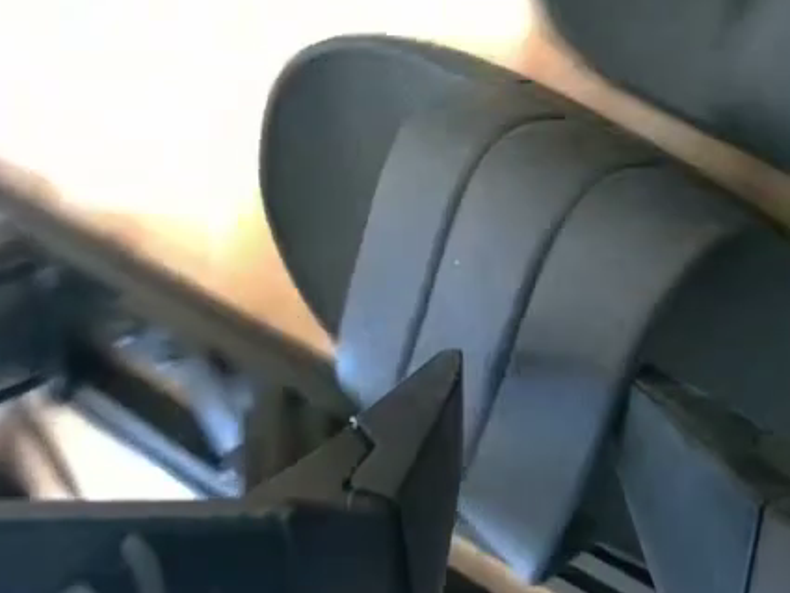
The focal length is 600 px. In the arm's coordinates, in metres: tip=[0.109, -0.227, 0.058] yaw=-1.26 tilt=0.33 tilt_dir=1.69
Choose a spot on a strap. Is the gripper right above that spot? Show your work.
Strap: at (504, 339)
Where the gripper would land: (537, 376)
Gap right in the image ≈ -0.006 m
Gap up in the image ≈ 0.006 m
Image right, in the arm's axes = (cos(yaw), sin(yaw)) = (cos(-1.26), sin(-1.26)) = (0.306, -0.952)
Image up, in the arm's axes = (-sin(yaw), cos(yaw)) = (0.952, 0.306)
Move = gap right × image right + gap up × image up = -0.006 × (0.306, -0.952) + 0.006 × (0.952, 0.306) = (0.004, 0.008) m
Goal = tip + move = (0.109, -0.227) + (0.004, 0.008) = (0.113, -0.219) m
Length of the move = √(0.004² + 0.008²) = 0.009 m
Lined up (within 0.02 m)? 0.009 < 0.02, so yes
